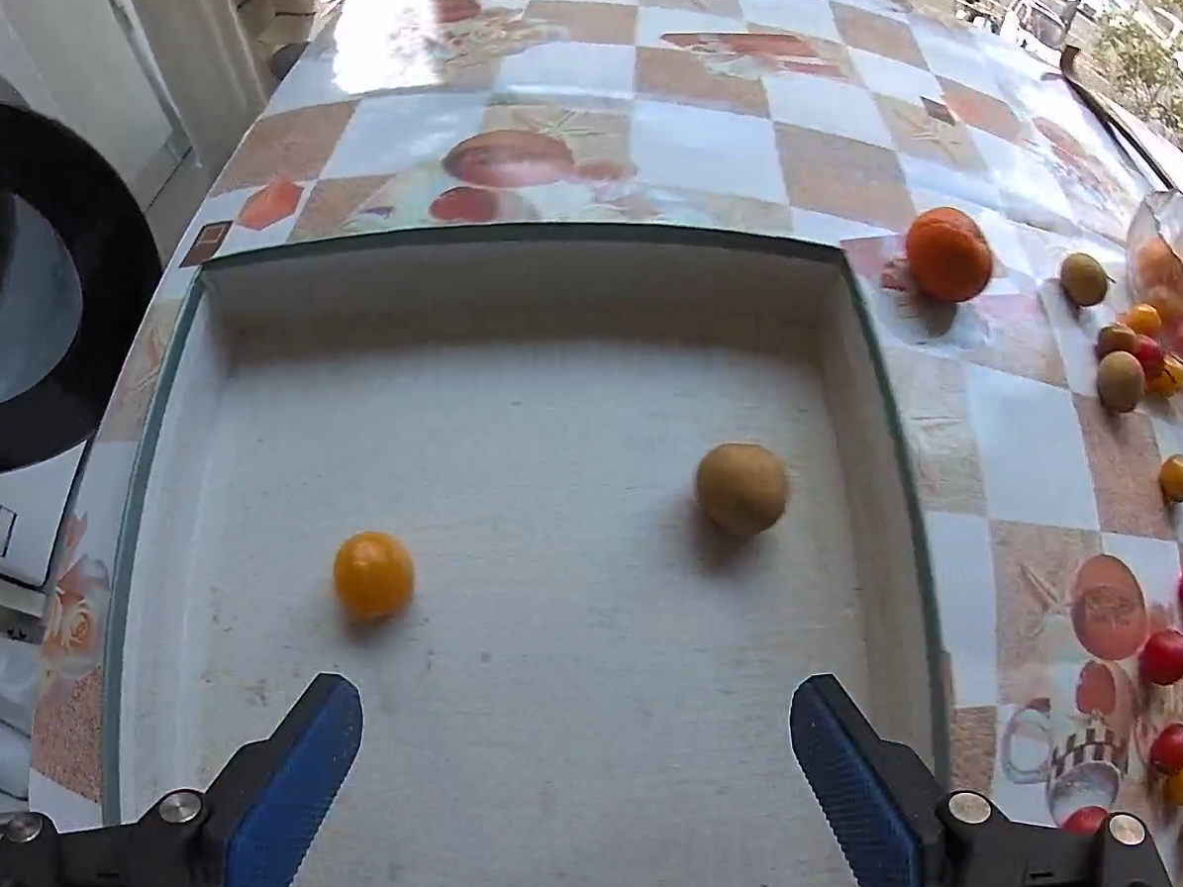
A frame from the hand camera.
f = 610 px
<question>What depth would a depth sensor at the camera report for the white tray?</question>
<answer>The camera is separated from the white tray by 143 millimeters.</answer>
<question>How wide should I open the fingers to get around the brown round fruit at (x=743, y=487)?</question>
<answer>The true width of the brown round fruit at (x=743, y=487) is 25 millimeters.</answer>
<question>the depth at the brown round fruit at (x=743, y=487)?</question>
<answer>The brown round fruit at (x=743, y=487) is at a depth of 151 millimeters.</answer>
